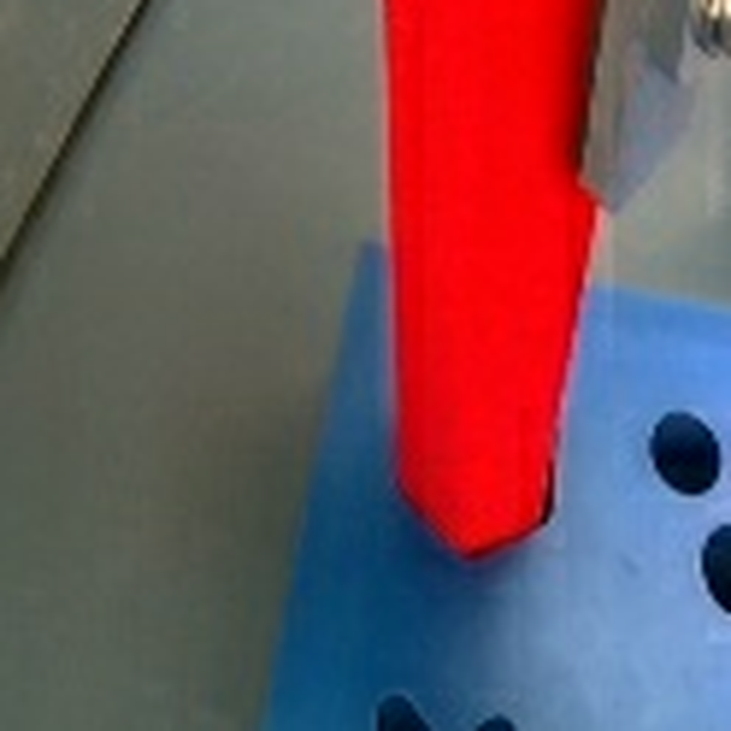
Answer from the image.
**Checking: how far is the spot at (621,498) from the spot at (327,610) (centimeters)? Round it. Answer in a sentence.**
I get 8 cm.

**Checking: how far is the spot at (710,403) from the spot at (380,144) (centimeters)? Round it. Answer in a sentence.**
I get 16 cm.

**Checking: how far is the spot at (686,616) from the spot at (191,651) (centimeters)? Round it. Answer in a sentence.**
I get 14 cm.

